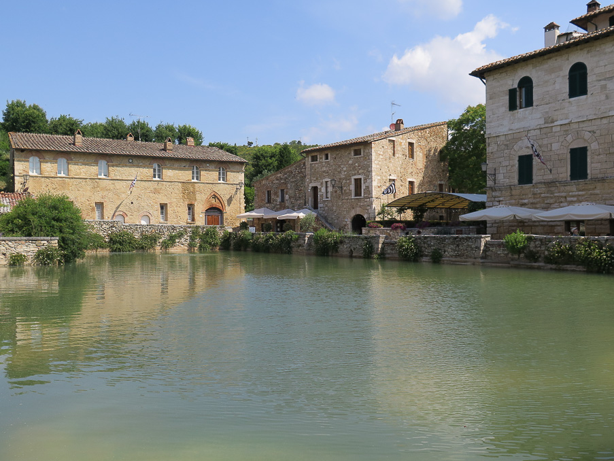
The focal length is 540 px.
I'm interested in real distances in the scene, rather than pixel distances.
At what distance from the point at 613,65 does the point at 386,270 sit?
11762 mm

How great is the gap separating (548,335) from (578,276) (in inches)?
393

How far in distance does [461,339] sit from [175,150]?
3765cm

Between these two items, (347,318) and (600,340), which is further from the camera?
(347,318)

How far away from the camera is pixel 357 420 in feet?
15.1

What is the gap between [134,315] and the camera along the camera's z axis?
390 inches

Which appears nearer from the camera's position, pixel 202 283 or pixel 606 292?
pixel 606 292

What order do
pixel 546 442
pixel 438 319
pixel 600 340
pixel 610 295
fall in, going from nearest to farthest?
1. pixel 546 442
2. pixel 600 340
3. pixel 438 319
4. pixel 610 295

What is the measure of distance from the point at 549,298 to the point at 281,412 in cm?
886

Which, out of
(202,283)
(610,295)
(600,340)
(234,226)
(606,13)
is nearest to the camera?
(600,340)

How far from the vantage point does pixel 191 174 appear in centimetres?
4192

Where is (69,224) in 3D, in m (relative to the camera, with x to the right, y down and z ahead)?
(-9.83, -0.27, 22.57)

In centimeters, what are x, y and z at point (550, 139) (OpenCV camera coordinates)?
(1027, -386, 2267)

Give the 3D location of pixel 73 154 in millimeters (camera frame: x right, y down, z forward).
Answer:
(-16147, -5249, 37725)

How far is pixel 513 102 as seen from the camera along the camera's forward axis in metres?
24.2

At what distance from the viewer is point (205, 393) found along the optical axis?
5384mm

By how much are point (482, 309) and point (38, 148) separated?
34233 mm

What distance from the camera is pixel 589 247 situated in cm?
1777

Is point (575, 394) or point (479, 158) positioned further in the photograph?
point (479, 158)

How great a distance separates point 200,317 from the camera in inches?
380

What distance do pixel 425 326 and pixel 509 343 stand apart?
63.0 inches

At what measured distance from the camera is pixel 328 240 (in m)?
29.5

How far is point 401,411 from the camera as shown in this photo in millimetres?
4823
